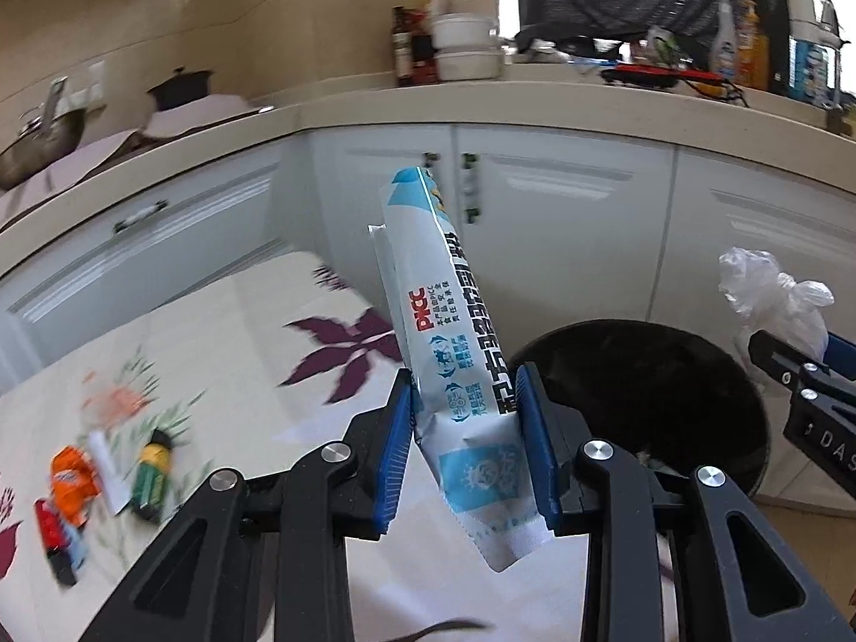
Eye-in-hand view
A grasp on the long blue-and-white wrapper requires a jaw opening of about 1 in.
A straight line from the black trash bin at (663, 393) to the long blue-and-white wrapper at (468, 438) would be 15 in long.
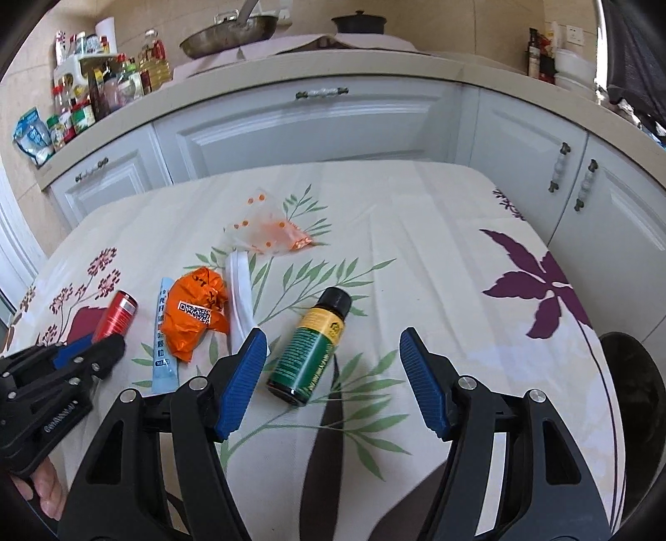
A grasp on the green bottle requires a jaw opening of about 1 in.
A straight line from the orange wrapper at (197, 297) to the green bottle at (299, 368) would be 3 in long.
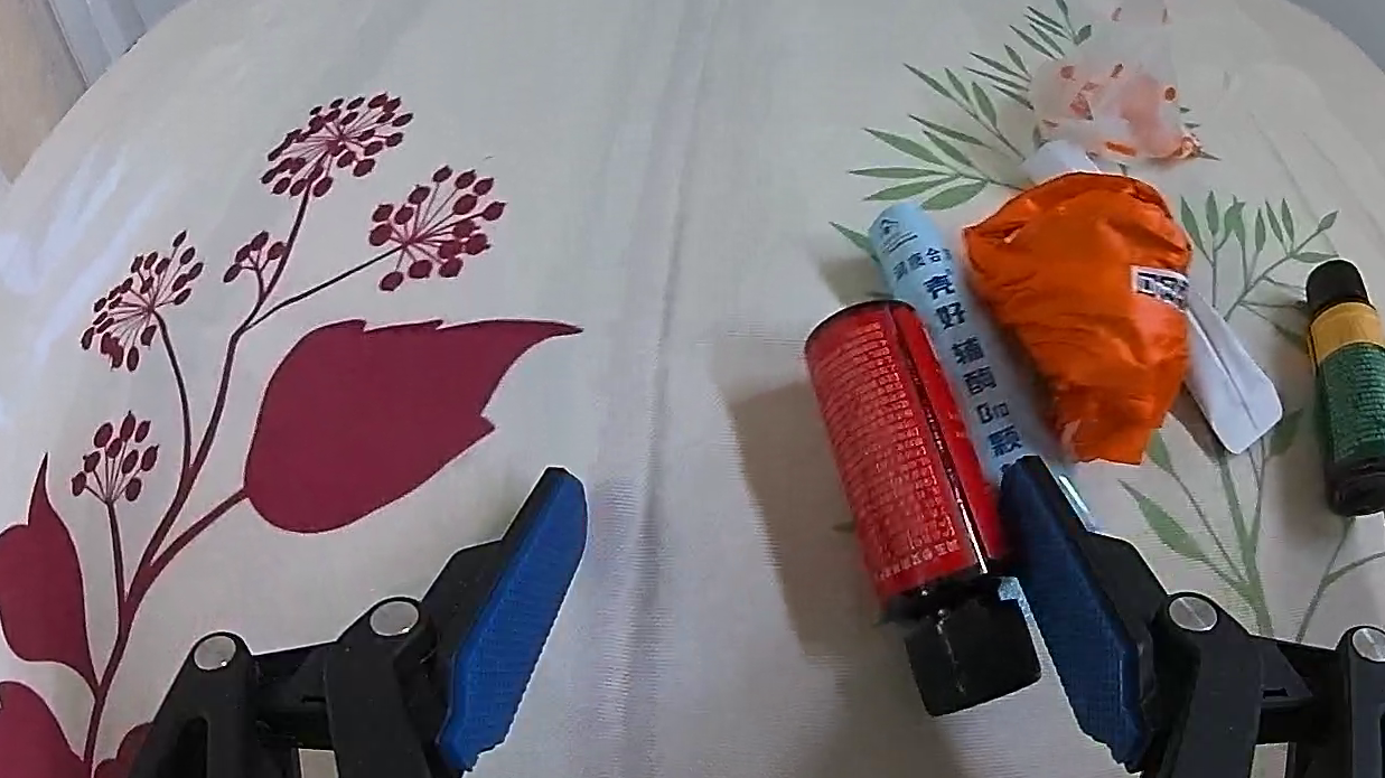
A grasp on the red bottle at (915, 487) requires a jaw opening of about 1 in.
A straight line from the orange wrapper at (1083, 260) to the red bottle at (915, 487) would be 2 in long.
